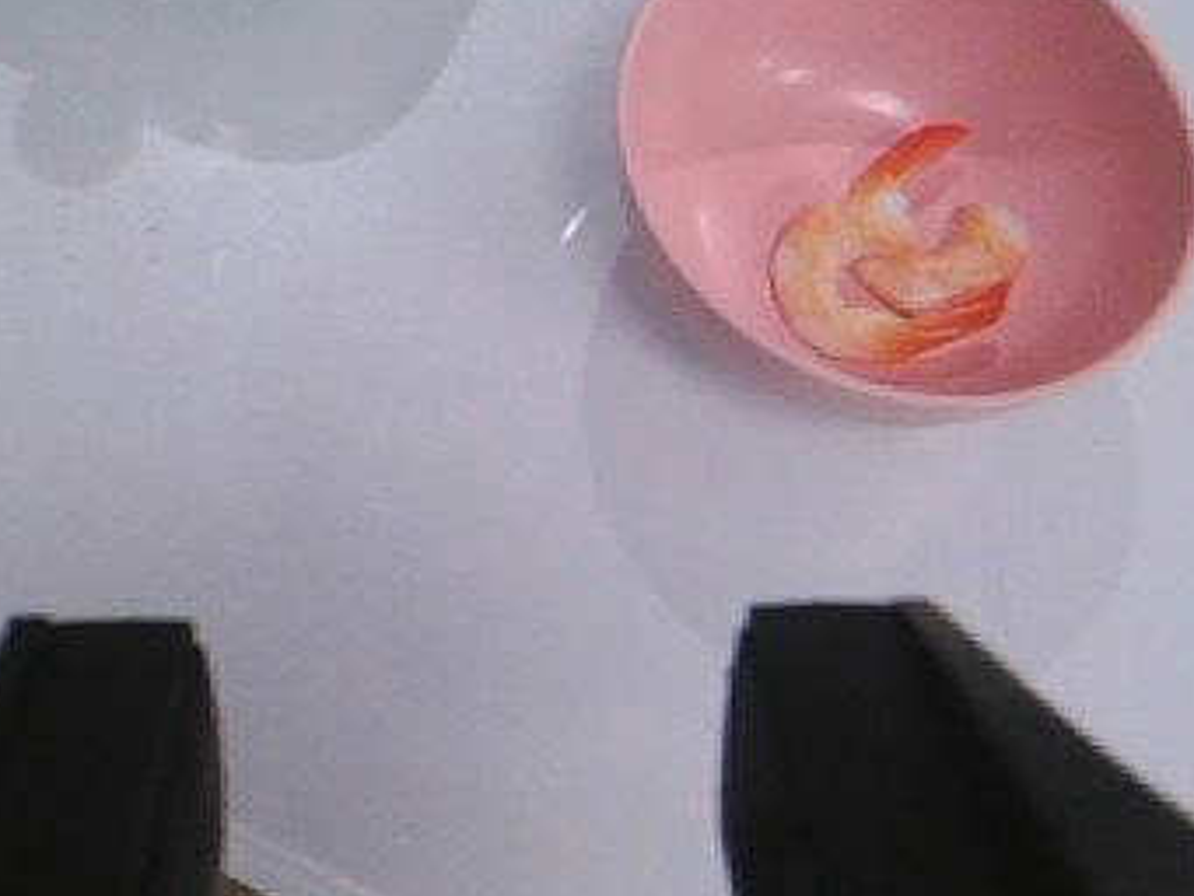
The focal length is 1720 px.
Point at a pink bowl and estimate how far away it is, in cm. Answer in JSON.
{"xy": [824, 26], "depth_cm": 43.3}
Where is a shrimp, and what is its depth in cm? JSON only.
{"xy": [943, 295], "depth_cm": 41.4}
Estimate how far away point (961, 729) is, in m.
0.098
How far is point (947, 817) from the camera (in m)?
0.093
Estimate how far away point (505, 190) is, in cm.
43.9
